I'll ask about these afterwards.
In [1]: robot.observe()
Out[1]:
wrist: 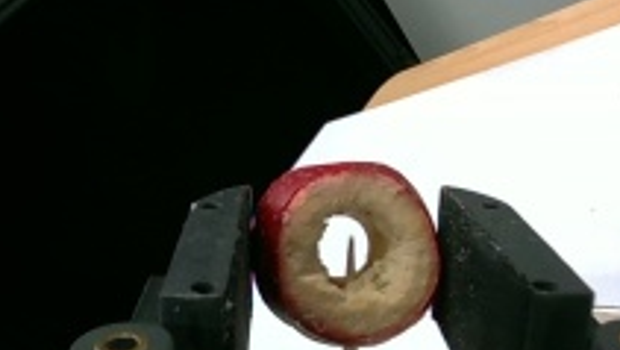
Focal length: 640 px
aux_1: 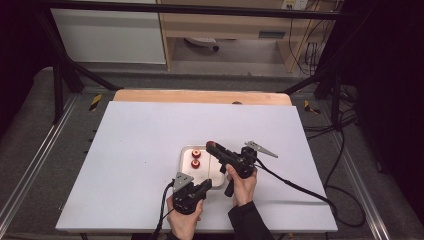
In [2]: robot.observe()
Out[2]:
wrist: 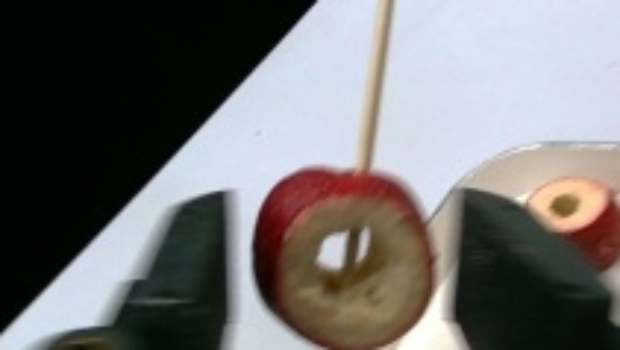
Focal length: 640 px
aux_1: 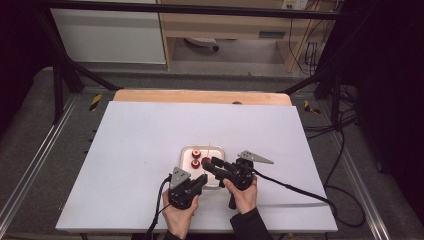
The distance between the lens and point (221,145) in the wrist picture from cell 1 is one hundred thirty-nine centimetres.
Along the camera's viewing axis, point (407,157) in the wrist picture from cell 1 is forty-six centimetres out.
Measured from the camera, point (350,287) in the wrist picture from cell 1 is eight centimetres away.
